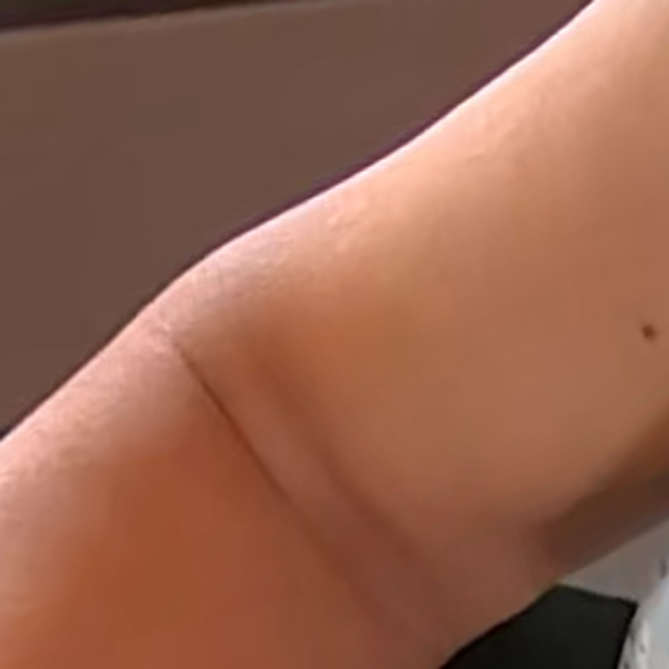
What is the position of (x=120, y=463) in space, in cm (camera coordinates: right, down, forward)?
(-4.1, 2.5, 30.3)

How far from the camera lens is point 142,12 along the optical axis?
2.215ft

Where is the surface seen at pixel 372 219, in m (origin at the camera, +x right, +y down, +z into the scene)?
(0.007, -0.023, 0.309)

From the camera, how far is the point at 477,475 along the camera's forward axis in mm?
295

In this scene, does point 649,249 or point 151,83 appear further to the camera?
point 151,83

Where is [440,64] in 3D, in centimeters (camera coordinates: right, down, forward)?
(5.3, -13.6, 78.2)

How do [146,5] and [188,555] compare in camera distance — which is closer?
[188,555]

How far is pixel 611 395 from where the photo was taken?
0.275m

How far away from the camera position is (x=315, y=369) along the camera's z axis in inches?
12.04

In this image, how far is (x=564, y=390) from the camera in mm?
280

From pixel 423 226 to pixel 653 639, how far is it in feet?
0.284

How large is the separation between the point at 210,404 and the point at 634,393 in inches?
3.38

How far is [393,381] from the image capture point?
0.299 m

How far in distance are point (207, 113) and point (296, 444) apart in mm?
467

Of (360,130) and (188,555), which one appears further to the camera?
(360,130)

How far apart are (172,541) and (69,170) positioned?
0.473 metres

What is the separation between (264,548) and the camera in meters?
0.300

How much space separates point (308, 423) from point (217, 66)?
448 mm

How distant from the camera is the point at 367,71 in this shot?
770 millimetres

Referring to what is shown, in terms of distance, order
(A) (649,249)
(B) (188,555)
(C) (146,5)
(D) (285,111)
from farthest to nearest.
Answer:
(D) (285,111) → (C) (146,5) → (B) (188,555) → (A) (649,249)

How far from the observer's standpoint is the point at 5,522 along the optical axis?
294 mm

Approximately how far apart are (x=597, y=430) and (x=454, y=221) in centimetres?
4.6

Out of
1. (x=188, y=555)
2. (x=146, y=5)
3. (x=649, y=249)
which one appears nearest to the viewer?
(x=649, y=249)
